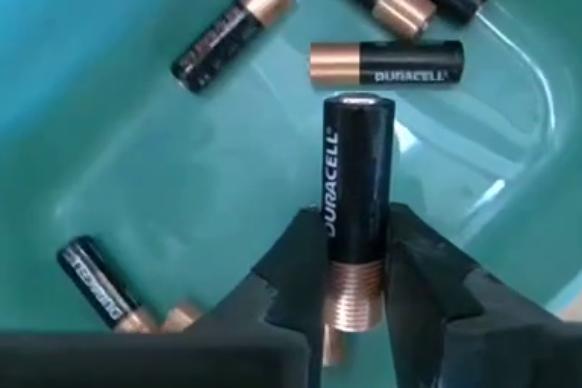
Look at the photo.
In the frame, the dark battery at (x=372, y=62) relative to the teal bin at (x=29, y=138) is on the right.
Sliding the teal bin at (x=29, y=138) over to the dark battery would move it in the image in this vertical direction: up.
